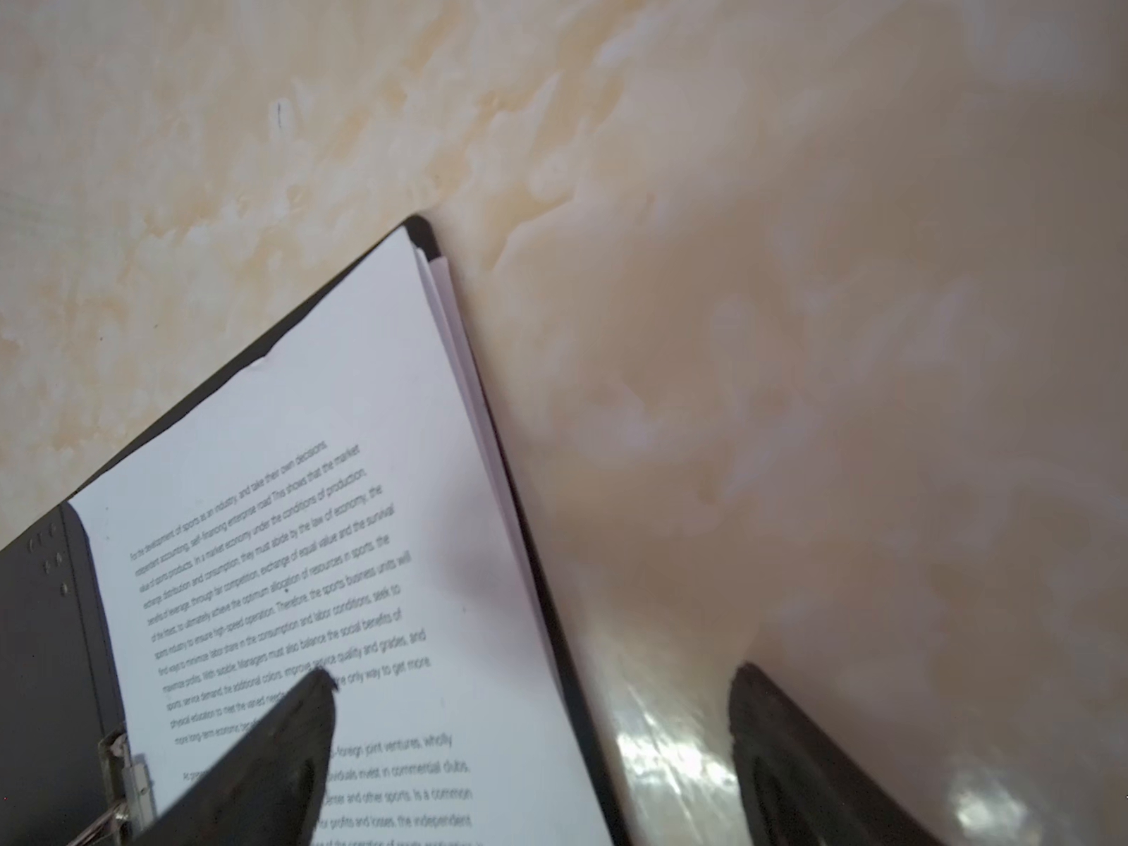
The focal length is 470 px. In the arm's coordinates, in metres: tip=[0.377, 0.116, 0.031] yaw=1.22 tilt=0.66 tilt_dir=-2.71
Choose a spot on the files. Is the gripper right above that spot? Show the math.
Files: pixel (333, 439)
Going straight down, the gripper lands at: (569, 647)
Error right in the picture ≈ -0.079 m
Error up in the picture ≈ 0.046 m
Picture right, in the arm's axes = (cos(yaw), sin(yaw)) = (cos(1.22), sin(1.22)) = (0.344, 0.939)
Picture up, in the arm's axes = (-sin(yaw), cos(yaw)) = (-0.939, 0.344)
Move = error right × picture right + error up × picture up = -0.079 × (0.344, 0.939) + 0.046 × (-0.939, 0.344) = (-0.070, -0.058) m
Goal = tip + move = (0.377, 0.116) + (-0.070, -0.058) = (0.307, 0.058) m
Distance to move = √((-0.070)² + (-0.058)²) = 0.091 m
Lined up (within 0.02 m)? 0.091 ≥ 0.02, so no
